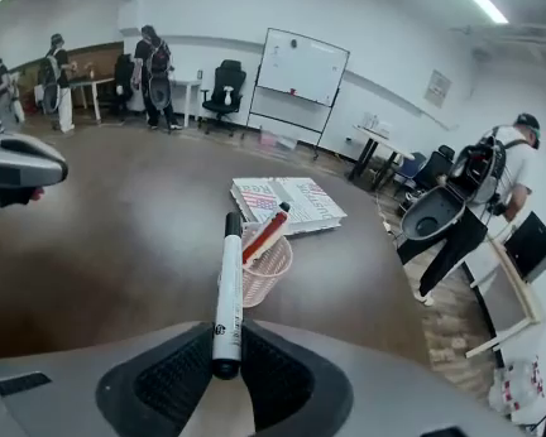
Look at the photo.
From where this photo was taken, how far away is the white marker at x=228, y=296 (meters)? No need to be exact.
0.11 meters

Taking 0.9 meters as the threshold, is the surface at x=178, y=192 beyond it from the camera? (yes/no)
no

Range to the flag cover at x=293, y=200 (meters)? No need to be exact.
0.47 meters

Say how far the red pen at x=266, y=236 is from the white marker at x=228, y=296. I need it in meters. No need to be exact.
0.14 meters

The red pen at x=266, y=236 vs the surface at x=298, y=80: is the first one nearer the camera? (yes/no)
yes

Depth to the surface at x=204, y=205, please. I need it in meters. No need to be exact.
0.41 meters

